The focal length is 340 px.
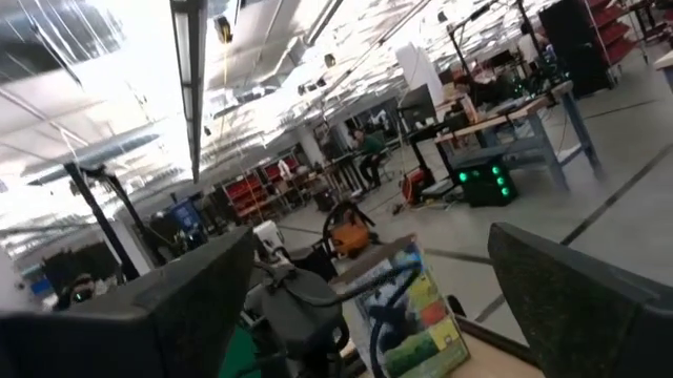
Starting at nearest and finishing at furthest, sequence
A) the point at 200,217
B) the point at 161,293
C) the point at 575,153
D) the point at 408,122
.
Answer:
1. the point at 161,293
2. the point at 575,153
3. the point at 200,217
4. the point at 408,122

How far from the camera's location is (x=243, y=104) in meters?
5.277

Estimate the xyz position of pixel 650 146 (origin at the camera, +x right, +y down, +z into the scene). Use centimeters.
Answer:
(292.6, -38.7, 311.1)

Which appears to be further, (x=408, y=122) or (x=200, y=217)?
(x=408, y=122)

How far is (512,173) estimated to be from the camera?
161.92 inches

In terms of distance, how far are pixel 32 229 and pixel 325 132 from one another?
4.101 meters

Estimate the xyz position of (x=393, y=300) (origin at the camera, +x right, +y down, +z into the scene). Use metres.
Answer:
(0.113, 0.211, 0.638)

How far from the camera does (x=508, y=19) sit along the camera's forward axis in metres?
4.396

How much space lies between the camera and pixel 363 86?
5.574 meters

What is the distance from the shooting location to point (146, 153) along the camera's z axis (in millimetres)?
4720

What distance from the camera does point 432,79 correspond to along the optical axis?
16.629 ft

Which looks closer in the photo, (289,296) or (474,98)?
(289,296)

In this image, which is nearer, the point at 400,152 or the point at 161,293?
the point at 161,293

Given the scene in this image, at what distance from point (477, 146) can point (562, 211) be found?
1582 millimetres

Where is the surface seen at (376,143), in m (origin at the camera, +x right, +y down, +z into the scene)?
(0.714, -0.742, 5.606)

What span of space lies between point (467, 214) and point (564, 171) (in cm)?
108.7

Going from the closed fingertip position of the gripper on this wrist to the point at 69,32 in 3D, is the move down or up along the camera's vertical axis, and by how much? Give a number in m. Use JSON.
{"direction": "up", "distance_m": 1.158}

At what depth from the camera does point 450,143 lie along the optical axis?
14.786ft

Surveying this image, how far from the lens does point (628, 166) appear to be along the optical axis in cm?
299.9

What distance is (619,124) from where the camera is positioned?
155.80 inches

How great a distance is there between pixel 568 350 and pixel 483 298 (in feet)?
8.482

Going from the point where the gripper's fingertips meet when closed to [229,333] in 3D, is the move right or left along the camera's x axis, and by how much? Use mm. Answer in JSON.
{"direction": "left", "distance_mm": 38}

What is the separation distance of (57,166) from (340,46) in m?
4.316

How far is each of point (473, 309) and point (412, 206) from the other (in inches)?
124.88

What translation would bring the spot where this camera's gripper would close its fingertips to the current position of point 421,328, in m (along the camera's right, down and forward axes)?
(0.156, 0.248, 0.537)

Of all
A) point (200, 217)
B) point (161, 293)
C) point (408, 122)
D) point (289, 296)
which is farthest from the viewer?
point (408, 122)

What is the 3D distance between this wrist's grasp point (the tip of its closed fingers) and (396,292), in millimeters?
568
